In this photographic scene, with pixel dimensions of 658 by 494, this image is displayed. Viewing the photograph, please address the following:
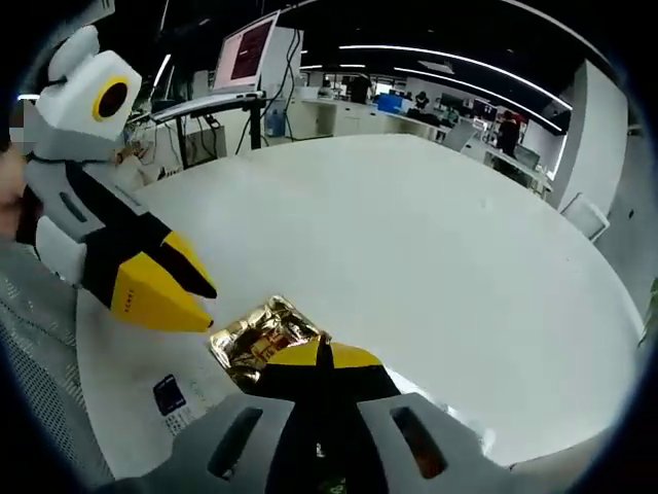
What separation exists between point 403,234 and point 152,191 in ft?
1.295

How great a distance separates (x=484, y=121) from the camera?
10.290 feet

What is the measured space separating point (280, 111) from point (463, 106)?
3.891m

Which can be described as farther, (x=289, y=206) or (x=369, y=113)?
(x=369, y=113)

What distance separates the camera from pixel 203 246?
7.39 inches

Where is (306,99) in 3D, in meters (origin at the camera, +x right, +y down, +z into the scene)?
(-0.299, -2.323, 2.825)

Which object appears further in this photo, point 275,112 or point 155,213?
point 275,112

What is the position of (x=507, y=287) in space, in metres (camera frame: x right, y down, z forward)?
(0.199, 0.044, 0.175)

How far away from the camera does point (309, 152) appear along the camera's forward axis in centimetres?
44.3

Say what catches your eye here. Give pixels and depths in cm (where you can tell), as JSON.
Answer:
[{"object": "table", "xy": [432, 237], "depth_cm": 23.2}, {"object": "monitor", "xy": [247, 57]}, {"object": "gold packet", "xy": [252, 334], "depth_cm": 12.8}, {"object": "white printed card", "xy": [170, 396], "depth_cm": 8.2}]

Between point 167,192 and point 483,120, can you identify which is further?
point 483,120

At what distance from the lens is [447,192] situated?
0.352 meters

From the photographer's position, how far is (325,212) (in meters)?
0.250

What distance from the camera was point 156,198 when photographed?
26.0 centimetres

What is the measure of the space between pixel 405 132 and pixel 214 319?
281.5 centimetres

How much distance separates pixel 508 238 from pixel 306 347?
0.346 meters

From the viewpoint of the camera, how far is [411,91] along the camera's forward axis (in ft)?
13.127

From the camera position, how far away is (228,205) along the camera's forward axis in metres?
0.250
